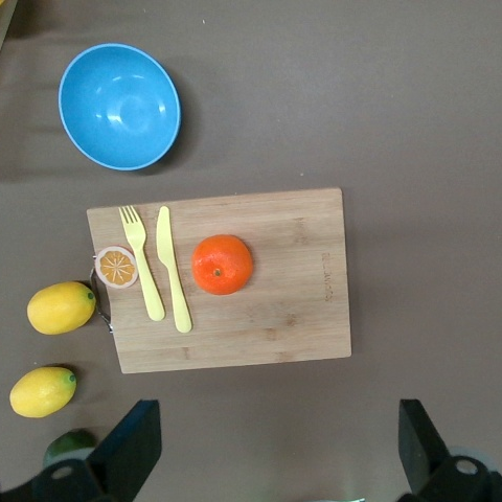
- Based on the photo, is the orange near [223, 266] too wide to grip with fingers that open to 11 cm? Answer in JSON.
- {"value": false}
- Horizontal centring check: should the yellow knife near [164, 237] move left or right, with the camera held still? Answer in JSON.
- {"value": "right"}
